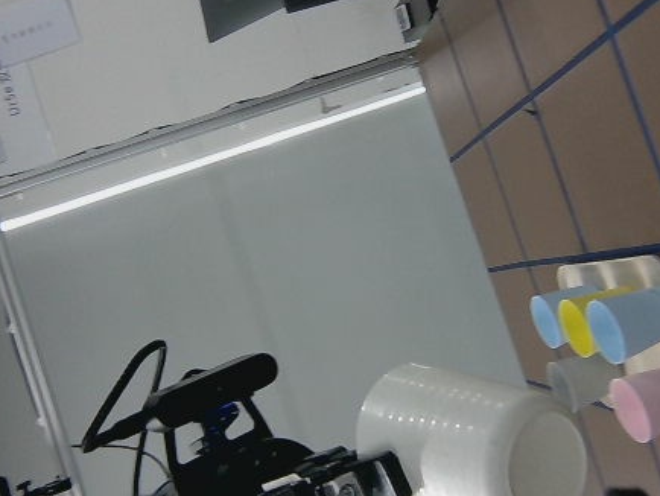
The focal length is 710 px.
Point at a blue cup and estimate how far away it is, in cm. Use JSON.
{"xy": [628, 321], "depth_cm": 77.7}
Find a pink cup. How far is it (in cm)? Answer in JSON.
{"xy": [656, 400], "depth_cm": 78.0}
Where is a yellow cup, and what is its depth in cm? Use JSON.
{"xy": [572, 312], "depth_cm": 90.0}
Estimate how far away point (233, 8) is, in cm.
122.4
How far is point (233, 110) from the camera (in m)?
1.45
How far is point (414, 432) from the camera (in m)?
0.35
